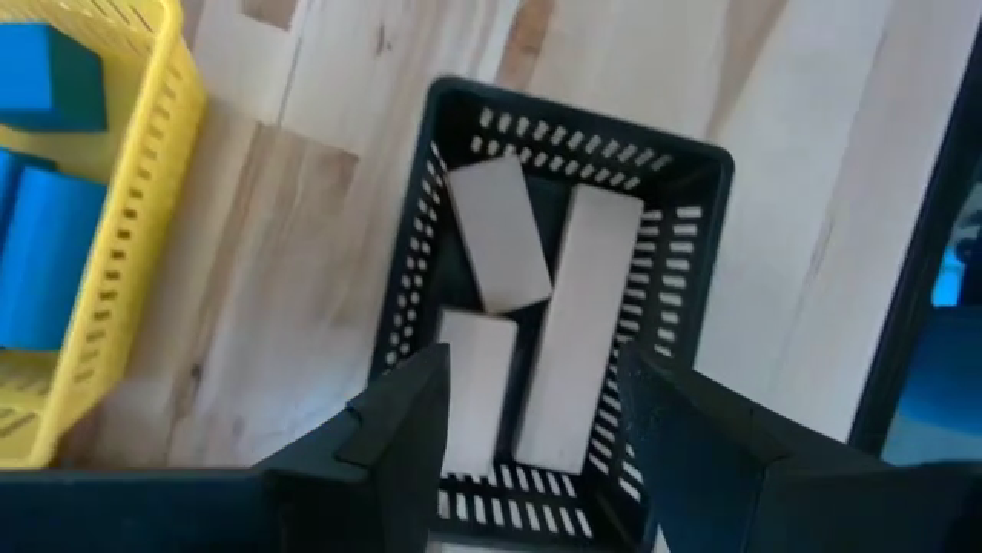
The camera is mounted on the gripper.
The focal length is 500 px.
- How should the jaws travel relative to themselves to get to the yellow tray seen at (134, 155)? Use a full sentence.
- Along the gripper's own axes, the yellow tray seen at (134, 155) is offset from the fingertips by 12.0 cm to the left, 4.0 cm up and 5.7 cm forward.
